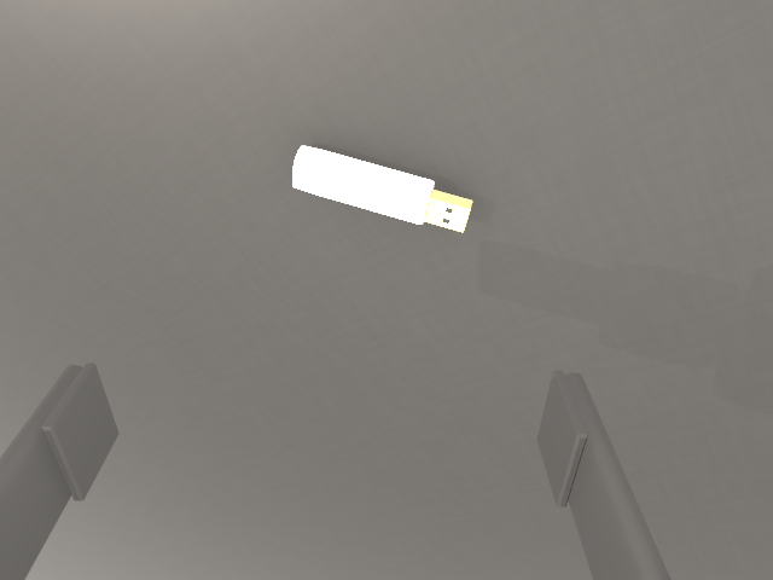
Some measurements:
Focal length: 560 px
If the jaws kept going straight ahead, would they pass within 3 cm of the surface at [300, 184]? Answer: Yes
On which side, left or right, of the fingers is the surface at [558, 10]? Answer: Right
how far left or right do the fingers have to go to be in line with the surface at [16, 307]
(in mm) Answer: 156 mm to the left
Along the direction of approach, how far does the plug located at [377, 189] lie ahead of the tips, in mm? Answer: Approximately 68 mm
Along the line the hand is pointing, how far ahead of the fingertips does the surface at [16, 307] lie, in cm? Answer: Approximately 13.0 cm
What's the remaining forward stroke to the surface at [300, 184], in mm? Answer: Approximately 74 mm
